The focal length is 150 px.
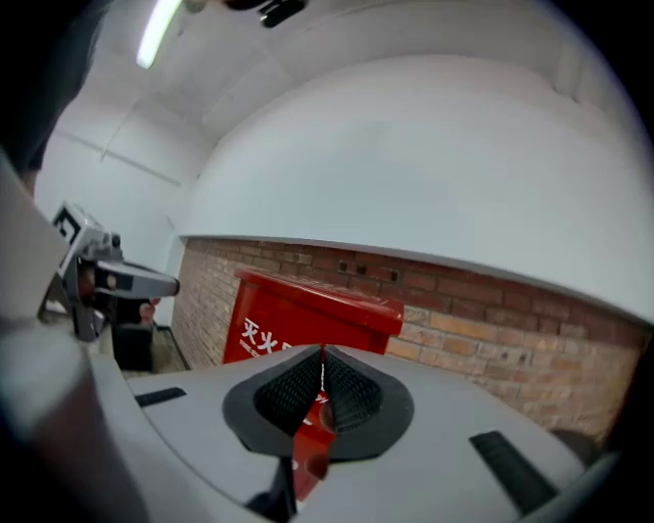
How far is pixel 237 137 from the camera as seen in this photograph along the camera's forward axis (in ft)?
4.39

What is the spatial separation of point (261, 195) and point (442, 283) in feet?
2.94

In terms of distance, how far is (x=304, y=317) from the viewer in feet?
0.79

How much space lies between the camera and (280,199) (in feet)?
2.17

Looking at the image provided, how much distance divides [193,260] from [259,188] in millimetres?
1293

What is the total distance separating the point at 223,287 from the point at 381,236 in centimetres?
106.6

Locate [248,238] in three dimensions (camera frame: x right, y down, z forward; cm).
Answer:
(-41.0, -14.5, 77.9)

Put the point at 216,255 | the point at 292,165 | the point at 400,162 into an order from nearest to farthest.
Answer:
the point at 400,162
the point at 292,165
the point at 216,255

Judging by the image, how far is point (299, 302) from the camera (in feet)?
0.82

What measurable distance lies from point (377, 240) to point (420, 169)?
0.938ft

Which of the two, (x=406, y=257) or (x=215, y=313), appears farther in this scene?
(x=215, y=313)

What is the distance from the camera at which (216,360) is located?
87.6 cm

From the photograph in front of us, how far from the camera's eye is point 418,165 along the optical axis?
16.11 inches

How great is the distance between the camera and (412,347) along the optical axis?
0.43 meters

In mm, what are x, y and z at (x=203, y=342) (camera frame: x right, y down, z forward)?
(-986, 630, 996)

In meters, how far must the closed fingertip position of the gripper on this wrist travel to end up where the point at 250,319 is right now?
0.25

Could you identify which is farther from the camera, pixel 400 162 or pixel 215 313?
pixel 215 313

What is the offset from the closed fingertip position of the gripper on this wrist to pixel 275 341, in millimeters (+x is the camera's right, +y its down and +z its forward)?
(-81, 83, 147)

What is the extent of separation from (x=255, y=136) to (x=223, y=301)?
1.39 metres

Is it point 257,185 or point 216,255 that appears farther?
point 216,255

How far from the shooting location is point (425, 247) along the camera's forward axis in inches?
14.29

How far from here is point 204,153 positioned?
1.71 meters

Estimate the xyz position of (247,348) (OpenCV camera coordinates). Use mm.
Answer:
(-162, 175, 283)

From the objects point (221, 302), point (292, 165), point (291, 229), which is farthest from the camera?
point (221, 302)

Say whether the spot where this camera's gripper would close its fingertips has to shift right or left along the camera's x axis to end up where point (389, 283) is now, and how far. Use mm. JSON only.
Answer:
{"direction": "right", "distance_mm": 232}

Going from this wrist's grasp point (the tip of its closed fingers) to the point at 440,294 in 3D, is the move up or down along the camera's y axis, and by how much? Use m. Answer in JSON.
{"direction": "down", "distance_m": 0.041}

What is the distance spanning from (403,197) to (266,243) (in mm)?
720
